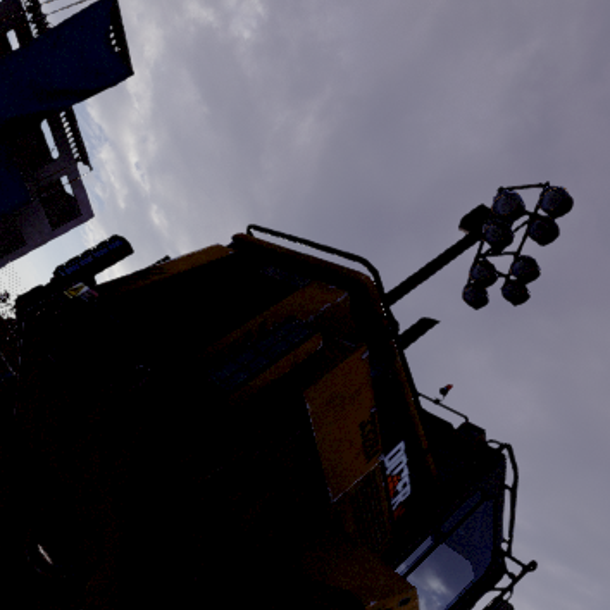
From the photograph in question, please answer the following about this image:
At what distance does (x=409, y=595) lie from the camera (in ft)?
8.61

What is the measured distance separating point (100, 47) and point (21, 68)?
4.32 metres

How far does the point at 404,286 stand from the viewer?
11300 mm

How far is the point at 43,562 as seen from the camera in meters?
3.90

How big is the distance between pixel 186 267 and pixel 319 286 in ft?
3.17

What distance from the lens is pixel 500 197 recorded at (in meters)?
11.2

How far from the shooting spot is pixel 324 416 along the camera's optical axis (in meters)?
2.70

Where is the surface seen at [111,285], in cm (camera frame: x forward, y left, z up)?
(349, 127, 12)

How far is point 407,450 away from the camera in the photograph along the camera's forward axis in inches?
161

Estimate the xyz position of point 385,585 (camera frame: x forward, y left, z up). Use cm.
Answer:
(258, -38, -135)

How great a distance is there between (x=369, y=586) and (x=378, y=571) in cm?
18

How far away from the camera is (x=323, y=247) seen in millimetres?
3428

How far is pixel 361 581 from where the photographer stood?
8.31 feet

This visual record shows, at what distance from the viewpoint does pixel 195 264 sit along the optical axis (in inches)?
143

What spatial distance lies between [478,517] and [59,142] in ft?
106

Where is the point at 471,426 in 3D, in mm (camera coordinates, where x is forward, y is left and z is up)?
(5011, -1421, -1091)
